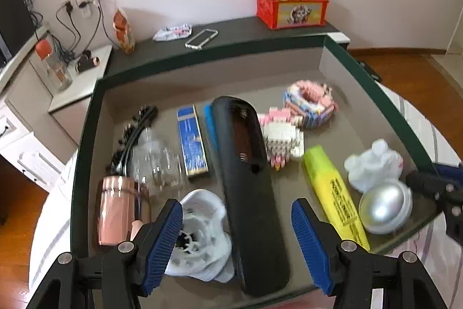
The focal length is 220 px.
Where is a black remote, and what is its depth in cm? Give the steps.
Location: (251, 197)
Endpoints: (223, 201), (273, 189)
Size in the image = √((273 - 223)² + (201 - 189)²) = 51 px
Physical size ≈ 3.4 cm
Distance from the camera = focal length × physical size / size in the image = 220 × 3.4 / 51 = 14.7 cm
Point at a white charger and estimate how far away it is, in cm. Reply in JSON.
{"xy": [201, 233], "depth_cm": 12.8}
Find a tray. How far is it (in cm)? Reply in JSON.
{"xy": [377, 88], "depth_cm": 17.7}
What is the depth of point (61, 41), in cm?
78.9
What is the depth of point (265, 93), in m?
0.250
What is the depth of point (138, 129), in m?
0.213
